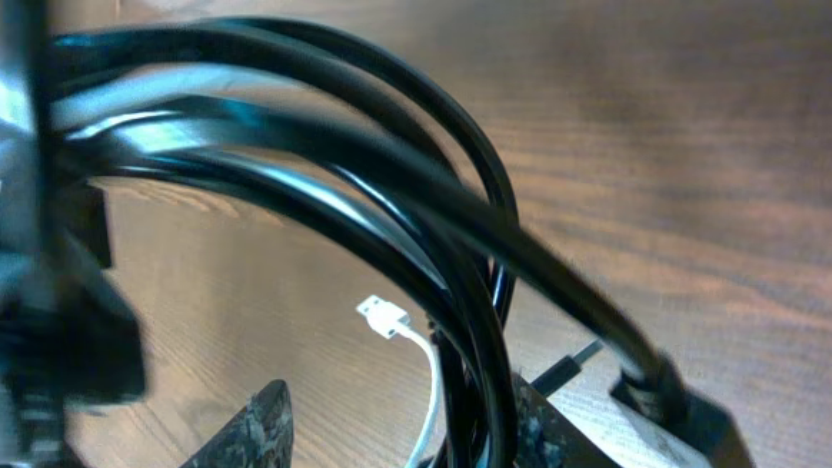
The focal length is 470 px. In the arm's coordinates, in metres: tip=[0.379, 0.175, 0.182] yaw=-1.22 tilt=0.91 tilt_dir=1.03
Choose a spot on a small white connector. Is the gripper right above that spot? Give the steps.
Small white connector: pixel (385, 315)
Spot straight below the gripper: (612, 391)
Error right in the image: about -0.148 m
Error up in the image: about 0.050 m
Image right, in the arm's axes = (cos(yaw), sin(yaw)) = (cos(-1.22), sin(-1.22)) = (0.344, -0.939)
Image up, in the arm's axes = (-sin(yaw), cos(yaw)) = (0.939, 0.344)
Move = error right * image right + error up * image up = -0.148 * (0.344, -0.939) + 0.050 * (0.939, 0.344) = (-0.004, 0.156) m
New position = tip + move = (0.379, 0.175) + (-0.004, 0.156) = (0.375, 0.331) m
Distance to move = sqrt((-0.004)^2 + 0.156^2) = 0.156 m
Lined up (within 0.02 m)? 0.156 >= 0.02, so no
